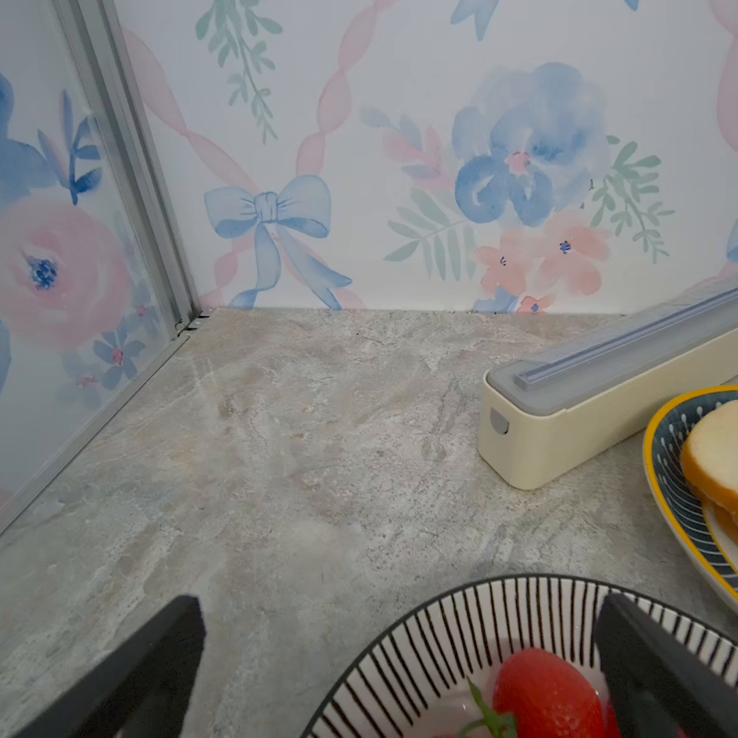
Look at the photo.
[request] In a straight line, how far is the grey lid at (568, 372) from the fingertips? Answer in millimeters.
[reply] Approx. 199 mm
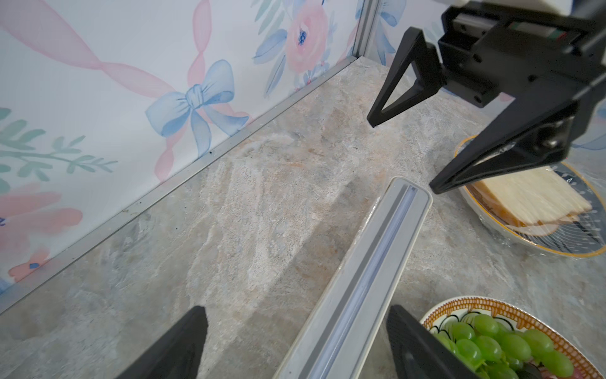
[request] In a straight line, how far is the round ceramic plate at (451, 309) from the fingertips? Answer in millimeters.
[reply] Approx. 209 mm
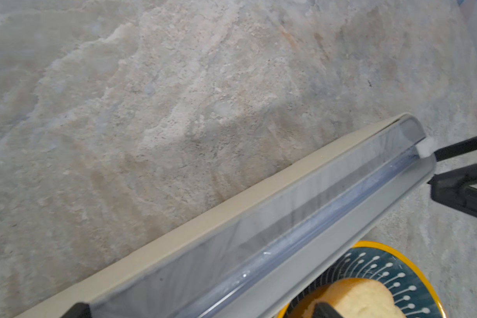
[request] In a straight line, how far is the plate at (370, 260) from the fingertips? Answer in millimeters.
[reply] Approx. 172 mm
